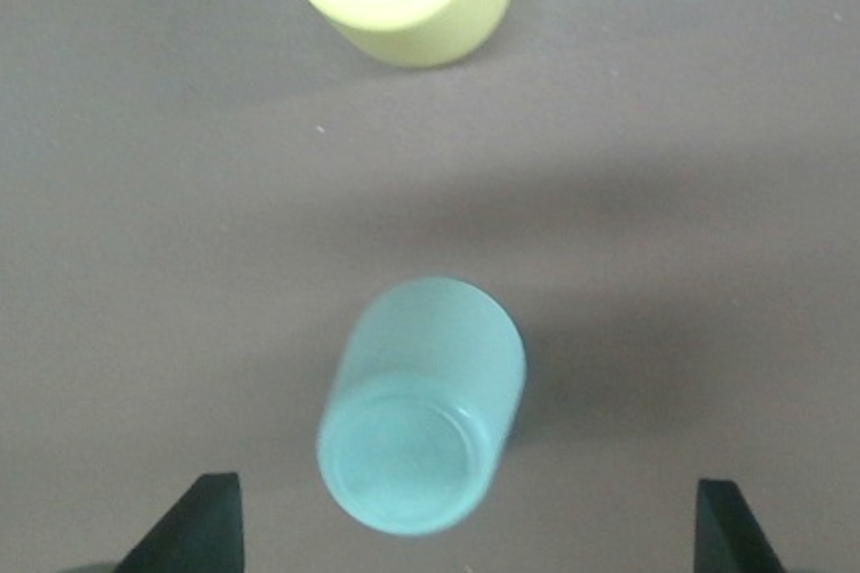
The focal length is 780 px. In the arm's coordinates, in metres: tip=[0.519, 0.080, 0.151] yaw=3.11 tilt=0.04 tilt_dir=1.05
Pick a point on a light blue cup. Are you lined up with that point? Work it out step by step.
Light blue cup: pixel (428, 388)
Spot straight below the gripper: (503, 311)
Gap right in the image ≈ -0.021 m
Gap up in the image ≈ -0.005 m
Image right, in the arm's axes = (cos(yaw), sin(yaw)) = (cos(3.11), sin(3.11)) = (-1.000, 0.032)
Image up, in the arm's axes = (-sin(yaw), cos(yaw)) = (-0.032, -1.000)
Move = gap right × image right + gap up × image up = -0.021 × (-1.000, 0.032) + (-0.005) × (-0.032, -1.000) = (0.021, 0.004) m
Goal = tip + move = (0.519, 0.080) + (0.021, 0.004) = (0.540, 0.084) m
Length of the move = √(0.021² + 0.004²) = 0.021 m
Lined up (within 0.02 m)? 0.021 ≥ 0.02, so no
